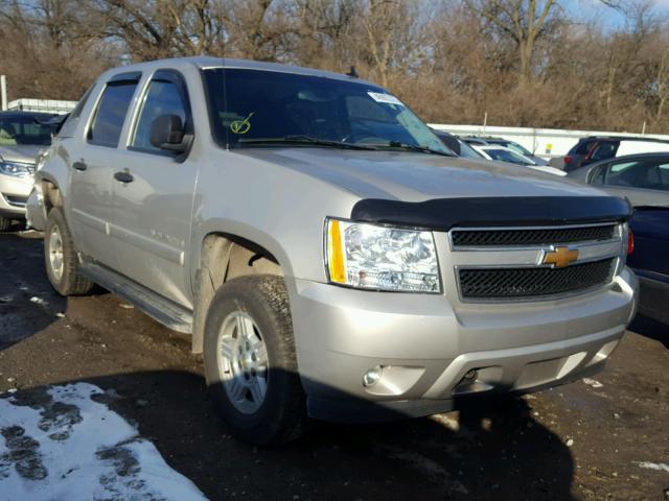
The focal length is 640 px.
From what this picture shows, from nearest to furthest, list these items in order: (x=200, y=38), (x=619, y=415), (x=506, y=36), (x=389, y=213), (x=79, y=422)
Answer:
(x=389, y=213) < (x=79, y=422) < (x=619, y=415) < (x=200, y=38) < (x=506, y=36)

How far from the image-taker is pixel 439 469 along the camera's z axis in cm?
312

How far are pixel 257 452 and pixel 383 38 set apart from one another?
3473 cm

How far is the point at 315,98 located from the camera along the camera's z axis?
4.06m

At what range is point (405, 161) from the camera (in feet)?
11.1

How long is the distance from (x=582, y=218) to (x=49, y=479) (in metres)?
2.65

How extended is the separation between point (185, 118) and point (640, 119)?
41114 mm

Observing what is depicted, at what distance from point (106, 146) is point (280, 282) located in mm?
2258

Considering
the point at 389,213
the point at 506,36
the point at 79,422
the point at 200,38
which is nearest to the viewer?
the point at 389,213

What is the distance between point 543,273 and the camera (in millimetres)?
2844

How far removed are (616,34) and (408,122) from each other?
140 ft

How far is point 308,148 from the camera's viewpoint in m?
3.51

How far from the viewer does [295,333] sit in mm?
2713

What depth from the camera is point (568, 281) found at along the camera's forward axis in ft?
9.75

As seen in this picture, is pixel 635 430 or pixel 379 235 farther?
pixel 635 430

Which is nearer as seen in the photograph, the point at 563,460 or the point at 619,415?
the point at 563,460

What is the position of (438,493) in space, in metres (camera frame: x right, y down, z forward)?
(0.48, 1.11, 2.90)

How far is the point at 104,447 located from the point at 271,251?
127 centimetres

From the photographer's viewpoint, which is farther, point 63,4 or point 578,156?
point 63,4

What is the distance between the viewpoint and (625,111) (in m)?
39.7

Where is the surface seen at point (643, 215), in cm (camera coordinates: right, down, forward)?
(249, -28, 512)

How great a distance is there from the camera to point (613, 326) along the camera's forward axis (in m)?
3.13

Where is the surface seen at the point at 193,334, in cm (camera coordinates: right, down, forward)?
(-78, 47, 353)
